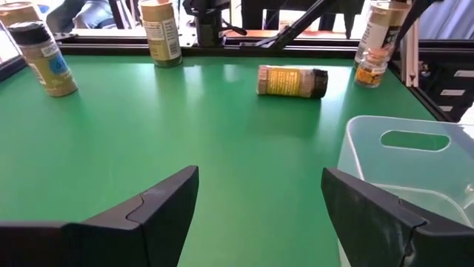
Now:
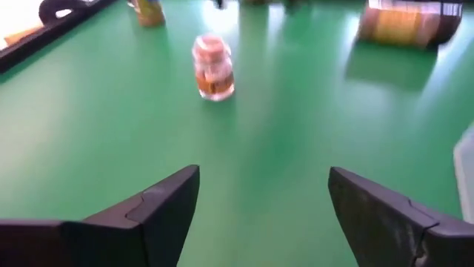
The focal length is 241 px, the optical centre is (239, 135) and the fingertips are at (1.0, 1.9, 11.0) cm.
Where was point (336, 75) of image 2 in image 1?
[243, 128]
